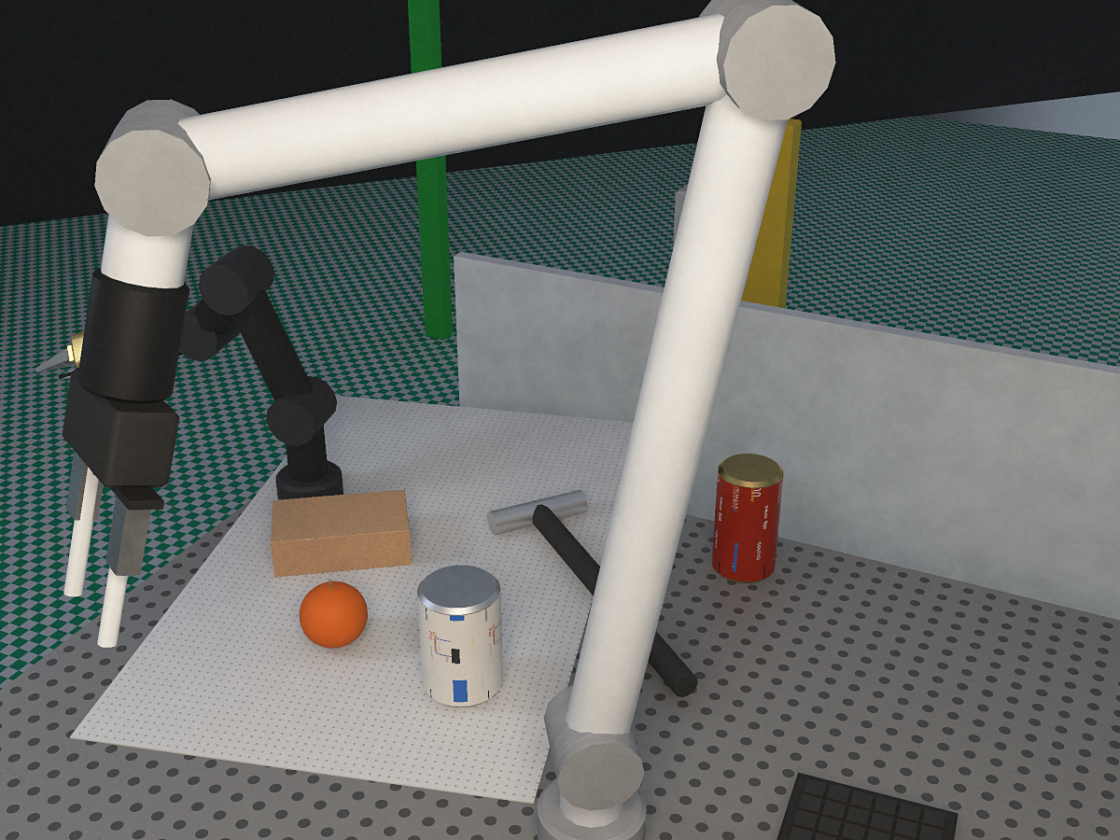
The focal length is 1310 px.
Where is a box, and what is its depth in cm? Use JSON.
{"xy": [340, 533], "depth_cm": 135.7}
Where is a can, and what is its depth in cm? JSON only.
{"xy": [460, 636], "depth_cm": 113.9}
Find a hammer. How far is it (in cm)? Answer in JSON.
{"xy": [584, 567], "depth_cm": 133.7}
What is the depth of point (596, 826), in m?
1.01
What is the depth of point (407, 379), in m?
3.23
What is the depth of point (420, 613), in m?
1.15
